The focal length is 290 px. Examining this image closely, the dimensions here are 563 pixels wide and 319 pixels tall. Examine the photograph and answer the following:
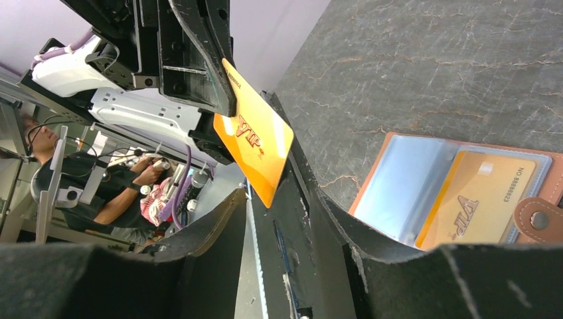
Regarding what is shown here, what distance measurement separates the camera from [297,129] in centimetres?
52.4

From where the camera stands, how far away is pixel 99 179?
0.82 m

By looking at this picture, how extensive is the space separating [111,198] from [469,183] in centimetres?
160.6

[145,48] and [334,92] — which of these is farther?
[334,92]

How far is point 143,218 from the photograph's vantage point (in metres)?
1.51

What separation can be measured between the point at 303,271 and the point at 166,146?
623mm

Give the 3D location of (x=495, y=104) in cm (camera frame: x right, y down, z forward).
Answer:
(17.4, -4.6, 22.9)

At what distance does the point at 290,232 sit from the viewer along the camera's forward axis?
1.314 feet

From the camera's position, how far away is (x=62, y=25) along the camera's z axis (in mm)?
631

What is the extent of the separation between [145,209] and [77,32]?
3.027ft

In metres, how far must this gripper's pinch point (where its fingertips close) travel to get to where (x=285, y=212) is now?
0.29

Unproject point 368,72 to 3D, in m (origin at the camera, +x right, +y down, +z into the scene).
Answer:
(0.124, -0.124, 0.403)

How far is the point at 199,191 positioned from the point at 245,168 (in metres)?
0.81

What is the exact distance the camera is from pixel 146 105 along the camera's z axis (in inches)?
19.50

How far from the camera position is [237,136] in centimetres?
17.9

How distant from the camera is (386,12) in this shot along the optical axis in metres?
0.43

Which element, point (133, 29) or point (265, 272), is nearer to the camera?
point (133, 29)

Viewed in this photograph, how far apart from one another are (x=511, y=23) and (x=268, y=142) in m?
0.25

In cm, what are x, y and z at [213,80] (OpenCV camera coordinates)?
(-4.2, -5.1, 18.2)

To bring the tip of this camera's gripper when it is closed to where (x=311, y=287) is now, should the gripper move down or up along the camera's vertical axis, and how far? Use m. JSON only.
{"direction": "down", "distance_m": 0.125}

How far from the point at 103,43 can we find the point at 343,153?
0.32 m

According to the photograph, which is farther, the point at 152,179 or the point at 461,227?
the point at 152,179

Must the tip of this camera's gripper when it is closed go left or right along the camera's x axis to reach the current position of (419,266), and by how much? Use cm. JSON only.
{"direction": "right", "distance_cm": 2.0}

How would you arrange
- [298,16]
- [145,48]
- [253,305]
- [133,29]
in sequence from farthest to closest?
[298,16], [253,305], [133,29], [145,48]

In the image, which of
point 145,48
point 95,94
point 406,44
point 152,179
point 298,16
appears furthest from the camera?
point 152,179

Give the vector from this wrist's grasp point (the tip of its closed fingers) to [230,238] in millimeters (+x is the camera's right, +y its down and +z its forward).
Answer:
(-16, 9, -53)

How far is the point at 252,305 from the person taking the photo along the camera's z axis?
405mm
